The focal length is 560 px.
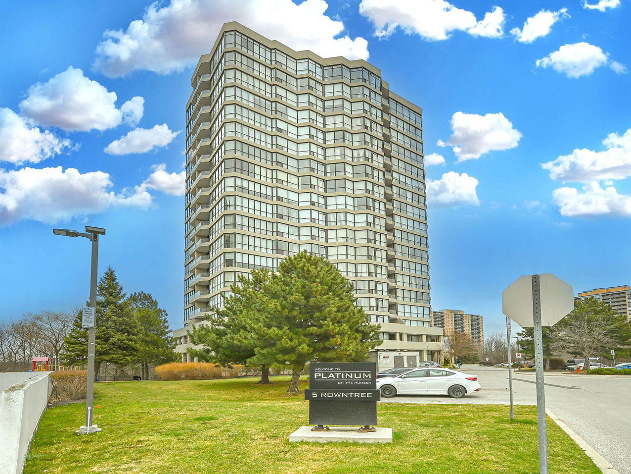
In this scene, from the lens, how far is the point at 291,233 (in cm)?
7927

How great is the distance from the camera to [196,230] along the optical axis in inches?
3155

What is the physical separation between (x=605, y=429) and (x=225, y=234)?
61.3 meters

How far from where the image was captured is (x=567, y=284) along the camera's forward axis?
6988mm

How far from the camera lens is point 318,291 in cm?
2737

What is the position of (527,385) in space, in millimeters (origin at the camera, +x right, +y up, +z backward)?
(12526, -8752, -32534)

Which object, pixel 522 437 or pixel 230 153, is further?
pixel 230 153

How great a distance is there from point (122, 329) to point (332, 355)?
23.3 metres

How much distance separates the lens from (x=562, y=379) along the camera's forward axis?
42.2 metres

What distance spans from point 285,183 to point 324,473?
7257cm

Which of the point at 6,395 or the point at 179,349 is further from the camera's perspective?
the point at 179,349

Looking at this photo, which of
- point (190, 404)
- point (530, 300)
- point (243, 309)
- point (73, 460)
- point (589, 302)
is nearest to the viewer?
point (530, 300)

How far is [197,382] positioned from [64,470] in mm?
33578

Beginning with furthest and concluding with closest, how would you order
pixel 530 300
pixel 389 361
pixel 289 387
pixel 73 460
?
pixel 389 361 → pixel 289 387 → pixel 73 460 → pixel 530 300

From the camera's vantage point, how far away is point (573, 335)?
63.7 m

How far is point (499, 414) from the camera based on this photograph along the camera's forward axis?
53.3ft

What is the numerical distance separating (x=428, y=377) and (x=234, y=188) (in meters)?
53.1

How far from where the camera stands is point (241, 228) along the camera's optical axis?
72506mm

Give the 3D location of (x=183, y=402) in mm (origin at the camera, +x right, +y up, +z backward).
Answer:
(-5239, -6559, -22590)

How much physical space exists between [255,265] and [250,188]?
34.2 ft

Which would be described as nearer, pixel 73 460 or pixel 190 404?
pixel 73 460

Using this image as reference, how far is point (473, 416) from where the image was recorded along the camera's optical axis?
15.7 m

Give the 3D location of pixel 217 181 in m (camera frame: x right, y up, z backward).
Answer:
(-13.19, 7.53, -76.45)
